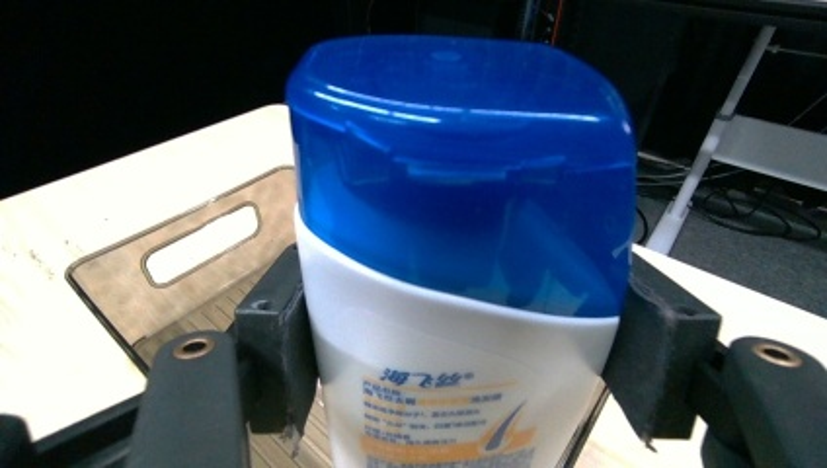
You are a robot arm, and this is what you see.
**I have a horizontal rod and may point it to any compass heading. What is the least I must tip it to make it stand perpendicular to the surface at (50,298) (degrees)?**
~90 degrees.

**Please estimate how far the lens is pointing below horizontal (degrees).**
~40 degrees.

